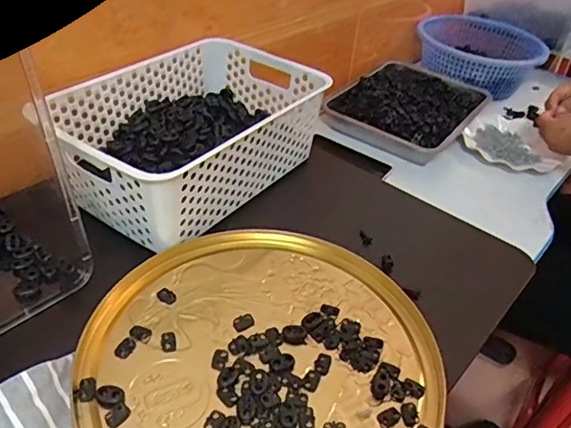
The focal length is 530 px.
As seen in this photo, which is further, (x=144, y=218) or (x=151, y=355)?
(x=144, y=218)

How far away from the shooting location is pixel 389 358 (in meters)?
0.454

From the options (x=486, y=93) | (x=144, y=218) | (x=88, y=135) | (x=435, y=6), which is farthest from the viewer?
(x=435, y=6)

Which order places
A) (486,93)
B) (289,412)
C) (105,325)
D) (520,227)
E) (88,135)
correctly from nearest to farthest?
(289,412)
(105,325)
(88,135)
(520,227)
(486,93)

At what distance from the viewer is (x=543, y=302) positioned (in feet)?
3.033

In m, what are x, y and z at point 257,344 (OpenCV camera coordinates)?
(-0.025, 0.113, 0.453)

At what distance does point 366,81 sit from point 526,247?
1.463 feet

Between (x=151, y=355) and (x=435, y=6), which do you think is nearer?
(x=151, y=355)

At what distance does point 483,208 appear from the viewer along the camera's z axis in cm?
89.4

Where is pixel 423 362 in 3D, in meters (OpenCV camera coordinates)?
(0.120, 0.129, 0.457)

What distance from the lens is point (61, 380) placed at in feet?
1.358

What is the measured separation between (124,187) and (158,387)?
190 millimetres

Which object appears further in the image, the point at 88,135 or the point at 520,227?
the point at 520,227

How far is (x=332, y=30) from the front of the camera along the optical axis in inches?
41.23

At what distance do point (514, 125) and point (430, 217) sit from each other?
0.494m

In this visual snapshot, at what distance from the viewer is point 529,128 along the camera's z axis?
1020mm

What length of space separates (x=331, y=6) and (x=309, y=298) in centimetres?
70.9

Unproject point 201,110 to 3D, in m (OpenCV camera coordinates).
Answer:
(-0.111, -0.136, 0.690)

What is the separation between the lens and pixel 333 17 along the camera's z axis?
3.374 feet

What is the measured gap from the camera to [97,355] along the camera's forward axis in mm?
438

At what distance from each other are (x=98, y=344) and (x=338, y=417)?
208 millimetres

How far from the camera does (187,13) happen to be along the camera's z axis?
699 millimetres

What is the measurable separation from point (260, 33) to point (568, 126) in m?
0.616
